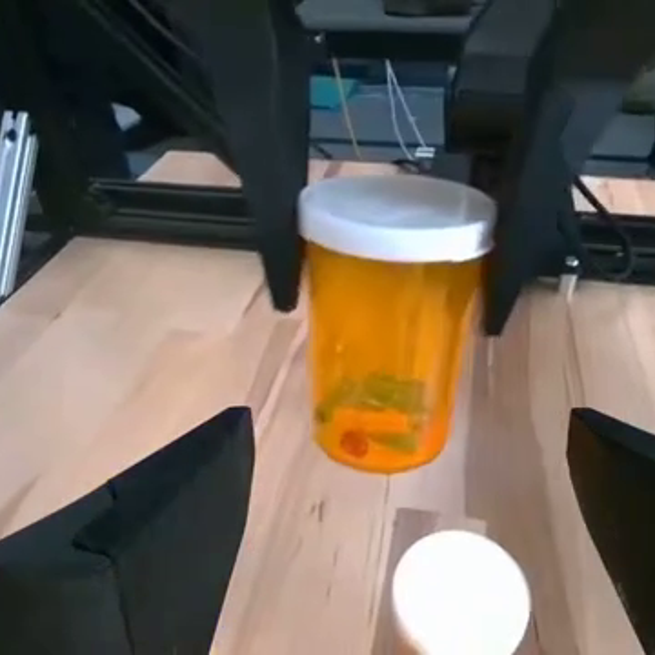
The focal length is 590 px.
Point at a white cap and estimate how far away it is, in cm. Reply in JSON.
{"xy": [415, 219], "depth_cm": 12.4}
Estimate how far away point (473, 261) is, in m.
0.129
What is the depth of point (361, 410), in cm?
14.1
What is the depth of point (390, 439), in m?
0.143
